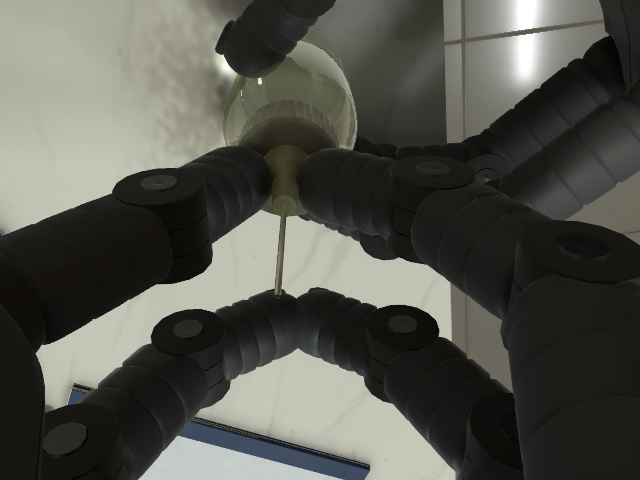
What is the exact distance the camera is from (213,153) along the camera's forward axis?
11.7 cm

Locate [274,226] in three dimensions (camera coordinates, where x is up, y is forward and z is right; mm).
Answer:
(6, 238, -19)

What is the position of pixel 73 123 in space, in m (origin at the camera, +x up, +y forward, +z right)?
(0.044, 0.215, -0.093)

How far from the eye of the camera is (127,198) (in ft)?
0.317

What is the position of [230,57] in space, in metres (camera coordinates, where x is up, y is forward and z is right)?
(0.046, 0.144, -0.023)

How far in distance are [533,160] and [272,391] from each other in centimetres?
17.9

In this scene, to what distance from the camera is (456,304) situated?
118.1 cm

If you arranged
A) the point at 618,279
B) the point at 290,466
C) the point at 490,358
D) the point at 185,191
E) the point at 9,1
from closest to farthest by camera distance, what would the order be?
1. the point at 618,279
2. the point at 185,191
3. the point at 9,1
4. the point at 290,466
5. the point at 490,358

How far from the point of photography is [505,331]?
0.088m

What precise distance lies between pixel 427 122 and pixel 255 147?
4.30 inches

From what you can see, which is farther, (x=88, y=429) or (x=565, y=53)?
(x=565, y=53)

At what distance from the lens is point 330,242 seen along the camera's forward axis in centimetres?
24.2

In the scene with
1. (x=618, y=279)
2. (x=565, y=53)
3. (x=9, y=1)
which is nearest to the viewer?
(x=618, y=279)

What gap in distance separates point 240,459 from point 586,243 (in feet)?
0.850

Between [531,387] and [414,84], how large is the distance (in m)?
0.164

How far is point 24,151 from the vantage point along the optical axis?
8.65 inches

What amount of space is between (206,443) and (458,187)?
238 mm

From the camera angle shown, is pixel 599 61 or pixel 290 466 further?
pixel 290 466

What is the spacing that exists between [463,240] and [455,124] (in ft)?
3.110

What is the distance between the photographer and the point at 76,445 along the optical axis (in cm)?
9.6

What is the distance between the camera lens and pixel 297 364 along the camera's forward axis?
274mm

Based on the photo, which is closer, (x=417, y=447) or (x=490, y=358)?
(x=417, y=447)

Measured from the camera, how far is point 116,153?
221 mm
